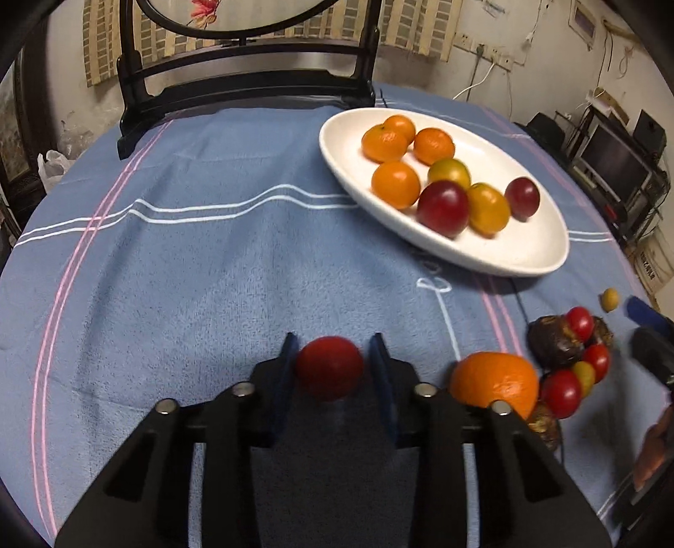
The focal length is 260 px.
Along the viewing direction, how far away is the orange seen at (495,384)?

84 millimetres

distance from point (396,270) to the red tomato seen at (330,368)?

81 millimetres

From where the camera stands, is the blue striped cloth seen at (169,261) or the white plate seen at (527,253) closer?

the blue striped cloth

